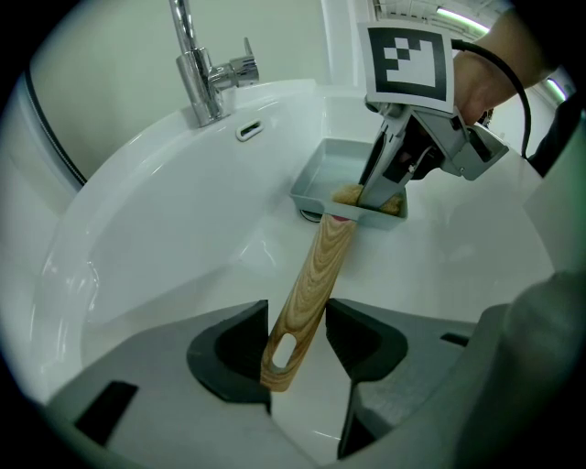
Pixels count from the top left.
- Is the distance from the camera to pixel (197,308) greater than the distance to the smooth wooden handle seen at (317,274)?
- yes
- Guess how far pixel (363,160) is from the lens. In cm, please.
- 26.4 centimetres
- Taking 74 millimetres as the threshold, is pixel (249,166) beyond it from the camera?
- yes
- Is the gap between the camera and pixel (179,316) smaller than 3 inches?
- no
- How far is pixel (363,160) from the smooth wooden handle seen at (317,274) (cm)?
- 27.9 centimetres
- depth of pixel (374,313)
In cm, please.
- 6.2 centimetres
